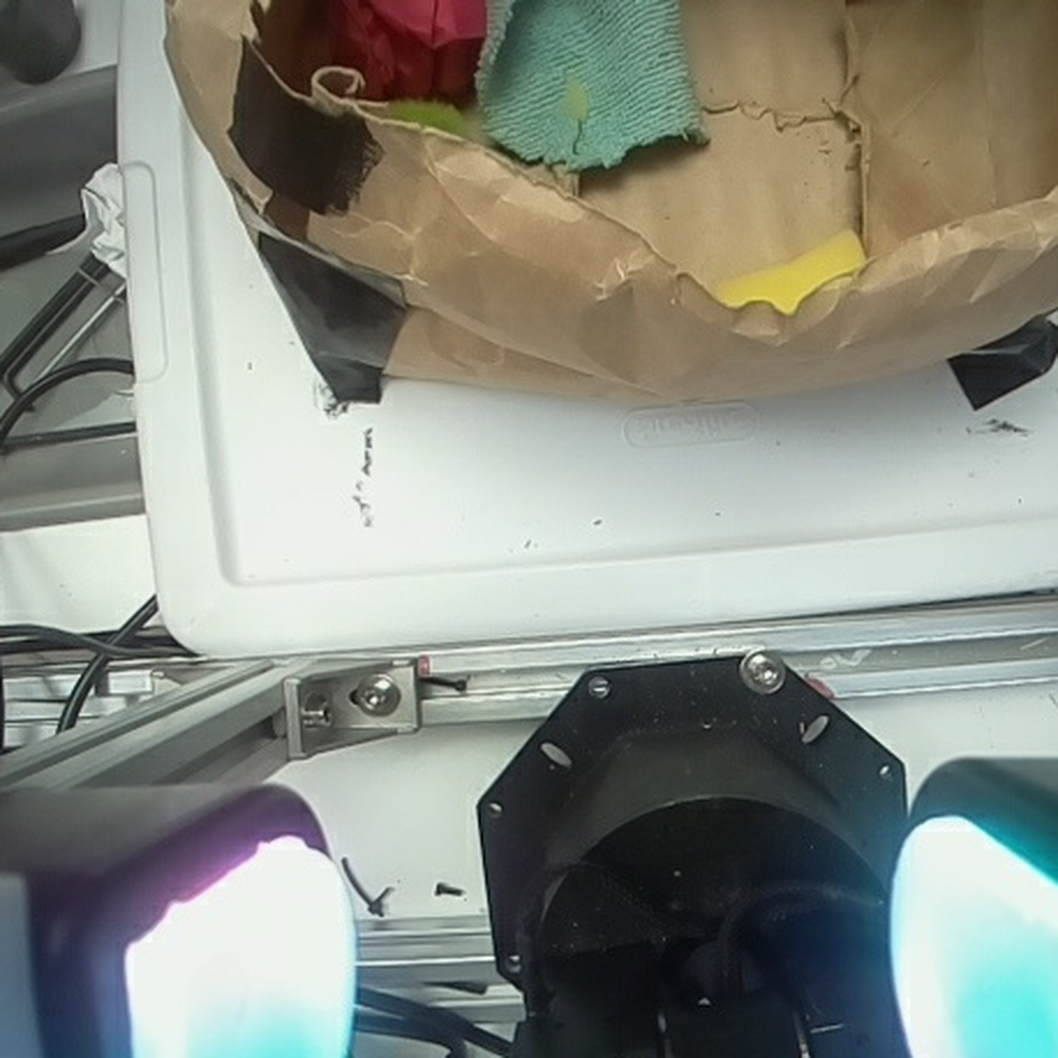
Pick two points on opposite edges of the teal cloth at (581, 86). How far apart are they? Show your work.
True span: about 7.3 cm
Edges: (477, 86), (691, 86)
Apparent span = 691 - 477 = 214 px
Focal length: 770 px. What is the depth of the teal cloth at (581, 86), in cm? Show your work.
Distance = focal length * true span / apparent span = 770 * 7.3 / 214 = 26.3 cm
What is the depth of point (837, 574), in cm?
28.4
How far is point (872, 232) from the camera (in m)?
0.265
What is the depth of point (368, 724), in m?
0.284
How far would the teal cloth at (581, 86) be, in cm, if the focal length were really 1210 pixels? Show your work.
Distance = focal length * true span / apparent span = 1210 * 7.3 / 214 = 41.3 cm
